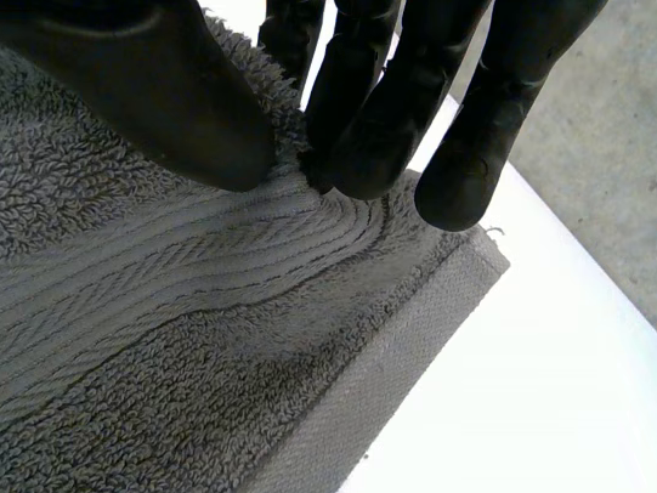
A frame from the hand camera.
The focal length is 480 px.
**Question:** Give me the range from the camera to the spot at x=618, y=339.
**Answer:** 50.7 cm.

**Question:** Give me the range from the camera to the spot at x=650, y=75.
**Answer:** 54.3 cm.

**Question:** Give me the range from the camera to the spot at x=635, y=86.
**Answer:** 55.3 cm.

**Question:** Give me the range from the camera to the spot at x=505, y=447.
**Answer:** 27.9 cm.

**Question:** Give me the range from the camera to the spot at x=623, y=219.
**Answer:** 59.8 cm.

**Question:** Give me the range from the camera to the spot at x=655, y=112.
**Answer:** 55.0 cm.

